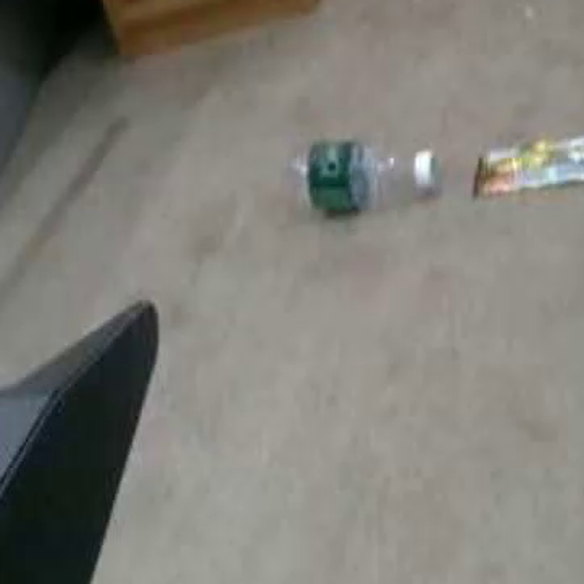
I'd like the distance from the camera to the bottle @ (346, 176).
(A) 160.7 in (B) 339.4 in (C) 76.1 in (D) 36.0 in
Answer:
(D)
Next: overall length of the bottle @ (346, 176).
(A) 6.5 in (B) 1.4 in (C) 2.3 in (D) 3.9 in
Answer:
(A)
